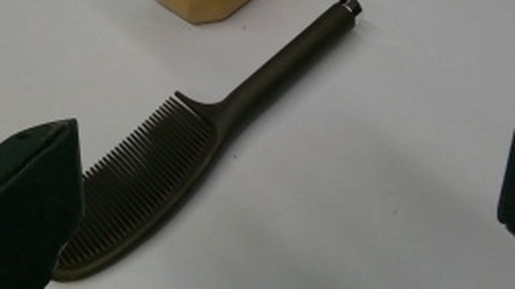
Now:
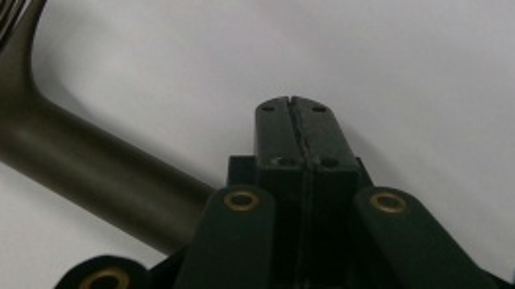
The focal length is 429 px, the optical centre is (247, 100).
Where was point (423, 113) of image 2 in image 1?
[443, 125]
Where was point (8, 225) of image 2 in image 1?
[227, 185]
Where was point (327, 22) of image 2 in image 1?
[384, 82]
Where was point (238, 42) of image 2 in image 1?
[336, 94]
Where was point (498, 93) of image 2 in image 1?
[486, 114]
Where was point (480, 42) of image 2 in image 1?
[474, 88]
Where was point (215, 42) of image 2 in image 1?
[323, 95]
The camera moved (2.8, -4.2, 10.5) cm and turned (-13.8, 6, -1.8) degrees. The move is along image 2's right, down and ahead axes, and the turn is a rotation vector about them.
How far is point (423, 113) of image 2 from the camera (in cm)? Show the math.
In image 1: (443, 125)
Lens distortion: small
With the camera's turn undone = (443, 125) rotated by (13.8, -6, 1.8) degrees = (394, 27)
Parallax in y = 27 - 113 = -86 px
Pixels from centre = 27 - 100 = -73 px
Depth = (focal length × move down - pixels from centre × move ahead) / parallax = (429 × (-4.2) - (-73) × 10.5) / (-86) = (-1801.8 - (-766.5)) / (-86) = -1035.3 / (-86) = 12.0 cm
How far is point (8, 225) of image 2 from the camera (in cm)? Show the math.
In image 1: (227, 185)
Lens distortion: small
With the camera's turn undone = (227, 185) rotated by (13.8, -6, 1.8) degrees = (181, 79)
Parallax in x = 181 - 8 = 173 px
Pixels from centre = 181 - 247 = -66 px
Depth = (focal length × move right - pixels from centre × move ahead) / parallax = (429 × 2.8 - (-66) × 10.5) / 173 = (1201.2 - (-693)) / 173 = 1894.2 / 173 = 10.9 cm
